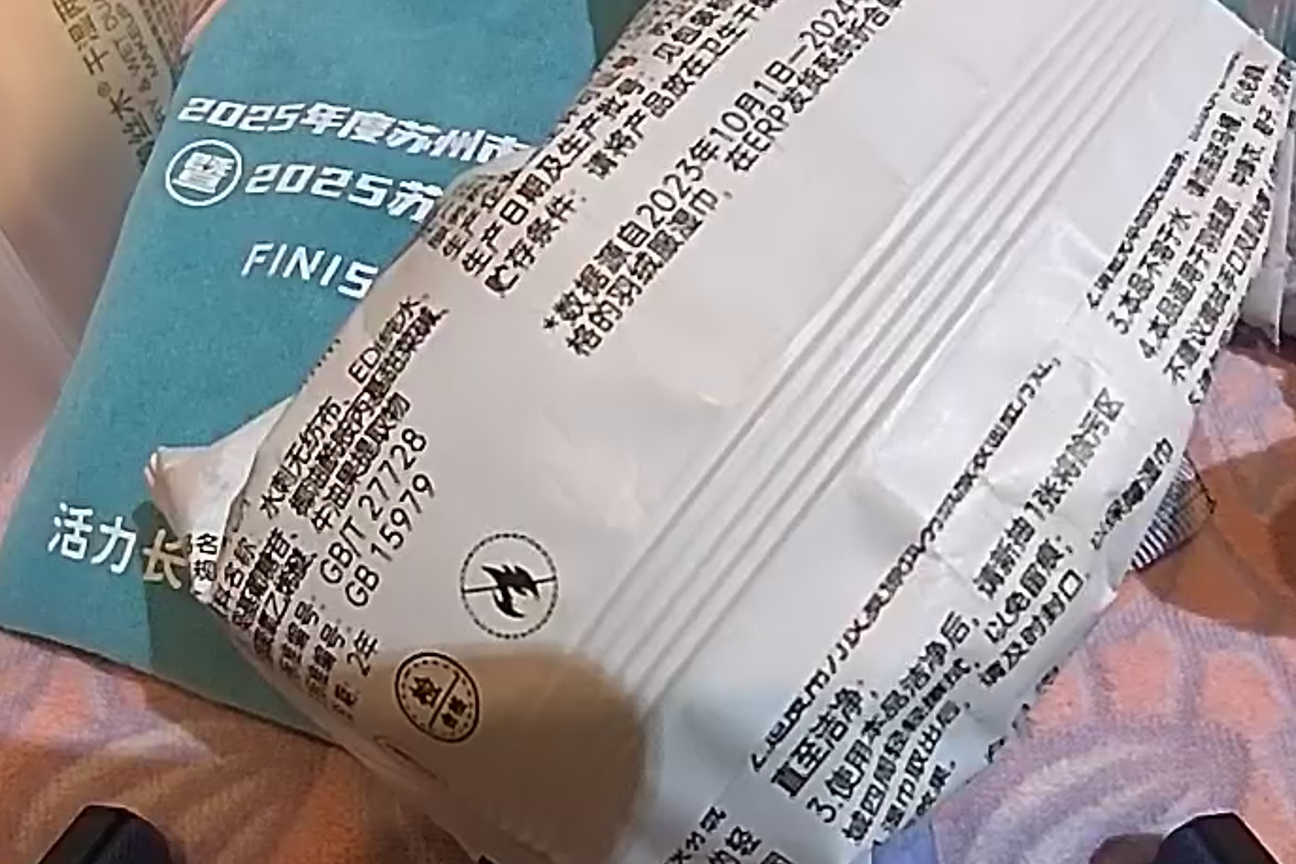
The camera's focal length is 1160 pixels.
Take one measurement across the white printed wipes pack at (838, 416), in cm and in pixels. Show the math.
Real size ≈ 5.0 cm
Edge pixels: (520, 156), (1091, 623)
Size in pixels = √((1091 - 520)² + (623 - 156)²) = 738 px
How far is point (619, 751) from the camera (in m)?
0.070
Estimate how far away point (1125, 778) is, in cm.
11.3
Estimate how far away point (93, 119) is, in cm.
13.2
